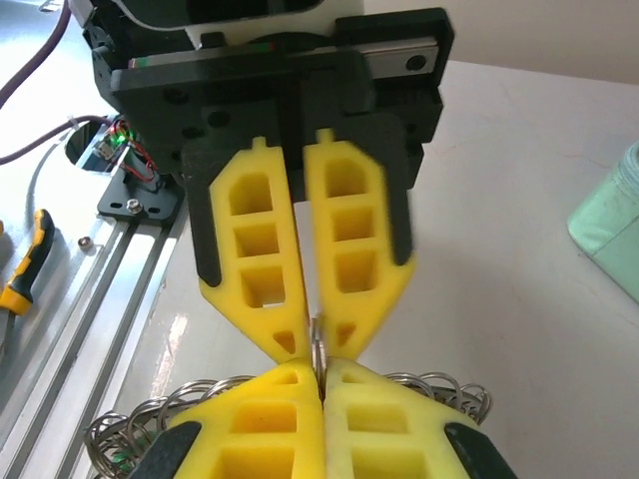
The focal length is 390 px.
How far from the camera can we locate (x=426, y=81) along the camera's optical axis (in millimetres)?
129

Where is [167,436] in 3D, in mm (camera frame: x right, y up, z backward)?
(-23, -30, -60)

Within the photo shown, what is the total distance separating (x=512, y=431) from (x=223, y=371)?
20.9 cm

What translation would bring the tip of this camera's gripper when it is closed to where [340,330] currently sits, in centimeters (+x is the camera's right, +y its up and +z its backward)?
(0.5, 1.0, -0.6)

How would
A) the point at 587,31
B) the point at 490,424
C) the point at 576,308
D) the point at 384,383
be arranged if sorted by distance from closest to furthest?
the point at 384,383
the point at 490,424
the point at 576,308
the point at 587,31

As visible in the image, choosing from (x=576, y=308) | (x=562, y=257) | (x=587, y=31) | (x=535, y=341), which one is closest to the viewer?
(x=535, y=341)

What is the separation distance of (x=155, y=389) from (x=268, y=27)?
247mm

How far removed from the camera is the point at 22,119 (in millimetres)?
419

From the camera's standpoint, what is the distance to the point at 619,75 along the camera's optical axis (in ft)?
1.970

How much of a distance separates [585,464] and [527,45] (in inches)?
21.84

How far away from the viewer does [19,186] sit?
365 mm

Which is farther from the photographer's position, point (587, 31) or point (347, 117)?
point (587, 31)

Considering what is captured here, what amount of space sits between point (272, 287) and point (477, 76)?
55.0 cm

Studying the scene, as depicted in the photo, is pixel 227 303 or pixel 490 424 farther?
pixel 490 424

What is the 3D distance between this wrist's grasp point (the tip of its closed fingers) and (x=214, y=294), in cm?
3.4

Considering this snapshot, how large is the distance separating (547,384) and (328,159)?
11.36 inches

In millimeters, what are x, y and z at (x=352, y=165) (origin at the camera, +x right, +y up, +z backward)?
(9, 20, -104)

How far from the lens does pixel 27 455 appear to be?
243 millimetres

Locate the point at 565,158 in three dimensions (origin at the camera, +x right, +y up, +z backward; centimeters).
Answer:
(28.9, 9.5, -45.2)

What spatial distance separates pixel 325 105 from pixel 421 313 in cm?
25.0

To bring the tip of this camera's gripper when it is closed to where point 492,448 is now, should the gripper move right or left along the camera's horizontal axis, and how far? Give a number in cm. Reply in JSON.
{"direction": "right", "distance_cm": 2.4}

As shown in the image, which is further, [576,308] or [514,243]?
[514,243]

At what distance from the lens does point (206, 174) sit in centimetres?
10.3

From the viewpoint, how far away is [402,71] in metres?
0.125

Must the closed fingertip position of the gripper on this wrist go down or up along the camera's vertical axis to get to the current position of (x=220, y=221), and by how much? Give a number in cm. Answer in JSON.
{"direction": "up", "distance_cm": 3.8}

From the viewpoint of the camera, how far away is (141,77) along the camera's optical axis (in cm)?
10.8

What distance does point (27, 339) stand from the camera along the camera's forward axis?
282 mm
